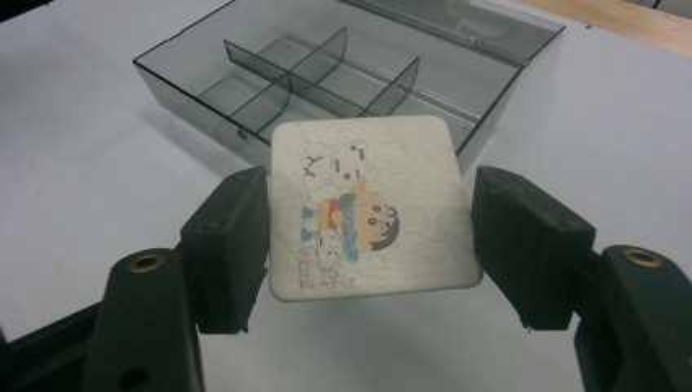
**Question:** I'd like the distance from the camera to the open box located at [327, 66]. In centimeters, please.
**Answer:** 25.1

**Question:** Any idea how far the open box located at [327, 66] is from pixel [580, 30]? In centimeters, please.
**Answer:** 20.5

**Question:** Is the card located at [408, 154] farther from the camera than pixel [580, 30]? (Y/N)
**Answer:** N

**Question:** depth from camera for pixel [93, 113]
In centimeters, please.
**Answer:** 24.5

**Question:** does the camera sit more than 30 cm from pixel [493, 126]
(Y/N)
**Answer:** N

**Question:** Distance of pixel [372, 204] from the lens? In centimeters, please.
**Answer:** 9.2

